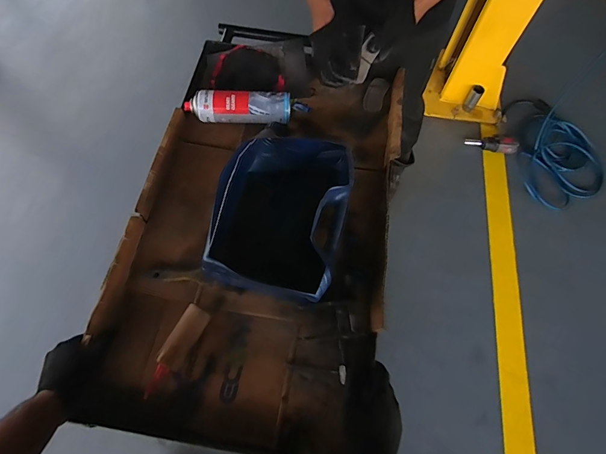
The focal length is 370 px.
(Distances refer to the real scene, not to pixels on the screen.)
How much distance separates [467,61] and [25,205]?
2.167 meters

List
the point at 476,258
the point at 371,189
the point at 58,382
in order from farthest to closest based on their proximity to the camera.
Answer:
the point at 476,258 → the point at 371,189 → the point at 58,382

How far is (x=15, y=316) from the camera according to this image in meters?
1.720

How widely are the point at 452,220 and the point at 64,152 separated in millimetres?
1944

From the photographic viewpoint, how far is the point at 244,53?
0.853 meters

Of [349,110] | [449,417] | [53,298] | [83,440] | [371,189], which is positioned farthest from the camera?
[53,298]

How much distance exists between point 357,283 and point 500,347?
1.098 metres

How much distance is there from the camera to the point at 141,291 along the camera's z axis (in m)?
0.642

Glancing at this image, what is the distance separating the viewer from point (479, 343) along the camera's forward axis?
4.795 feet

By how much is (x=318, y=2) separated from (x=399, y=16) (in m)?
0.172

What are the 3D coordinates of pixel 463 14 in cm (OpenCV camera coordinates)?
(77.4, -102.6, 176.2)

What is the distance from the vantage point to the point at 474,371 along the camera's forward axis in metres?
1.442

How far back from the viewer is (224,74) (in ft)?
2.798

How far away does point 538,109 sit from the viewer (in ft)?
5.982

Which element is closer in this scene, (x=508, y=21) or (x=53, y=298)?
(x=508, y=21)

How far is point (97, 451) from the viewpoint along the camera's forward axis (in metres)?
1.287

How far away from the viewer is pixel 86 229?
1.845m

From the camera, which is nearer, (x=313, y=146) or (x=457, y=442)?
(x=313, y=146)

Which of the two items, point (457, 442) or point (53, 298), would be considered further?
point (53, 298)

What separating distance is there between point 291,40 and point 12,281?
171.7 centimetres

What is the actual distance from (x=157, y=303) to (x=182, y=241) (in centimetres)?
12.2

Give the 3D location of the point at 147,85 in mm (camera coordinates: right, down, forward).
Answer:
(-849, -771, 1994)

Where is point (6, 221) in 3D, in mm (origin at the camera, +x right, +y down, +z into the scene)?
(-1366, -24, 1687)
